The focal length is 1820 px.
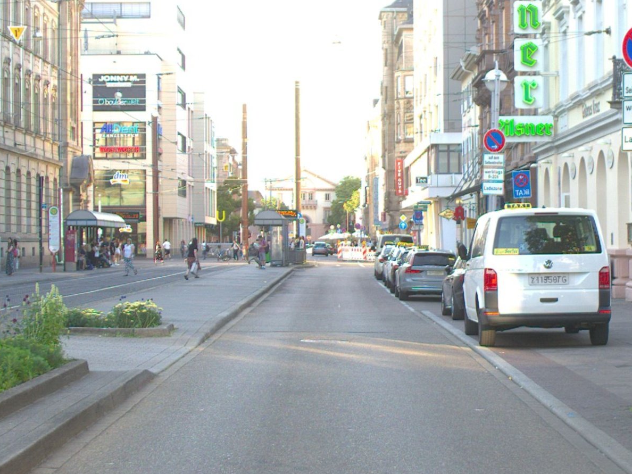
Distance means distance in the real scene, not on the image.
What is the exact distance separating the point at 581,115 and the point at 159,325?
28.9 m

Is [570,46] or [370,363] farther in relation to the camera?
[570,46]

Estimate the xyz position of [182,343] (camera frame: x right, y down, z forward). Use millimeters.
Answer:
(-1874, 1483, 25648)

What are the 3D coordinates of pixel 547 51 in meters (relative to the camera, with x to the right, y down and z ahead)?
(7.14, -5.67, 56.17)

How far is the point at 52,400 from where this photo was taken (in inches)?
594

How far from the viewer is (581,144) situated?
180ft

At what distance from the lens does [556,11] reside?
184 ft

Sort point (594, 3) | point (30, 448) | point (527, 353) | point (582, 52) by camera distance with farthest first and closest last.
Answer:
point (582, 52) > point (594, 3) > point (527, 353) > point (30, 448)

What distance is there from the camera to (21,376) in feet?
51.5

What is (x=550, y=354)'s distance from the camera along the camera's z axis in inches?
931

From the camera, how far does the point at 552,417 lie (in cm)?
1595

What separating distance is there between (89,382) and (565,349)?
376 inches

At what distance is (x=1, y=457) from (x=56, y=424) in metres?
2.16

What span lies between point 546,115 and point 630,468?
1742 inches

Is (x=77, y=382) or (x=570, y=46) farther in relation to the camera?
(x=570, y=46)

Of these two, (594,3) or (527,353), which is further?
(594,3)

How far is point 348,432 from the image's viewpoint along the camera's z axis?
14474 millimetres

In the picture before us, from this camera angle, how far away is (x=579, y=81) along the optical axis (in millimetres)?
55098

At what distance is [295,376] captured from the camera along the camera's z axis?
19994 millimetres

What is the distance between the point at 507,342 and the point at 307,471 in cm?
1442

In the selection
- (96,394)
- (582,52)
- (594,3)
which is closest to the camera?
(96,394)

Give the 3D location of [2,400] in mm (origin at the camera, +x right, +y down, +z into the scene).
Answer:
(-2357, 1222, 13725)

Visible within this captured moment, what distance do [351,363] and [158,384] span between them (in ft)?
11.6
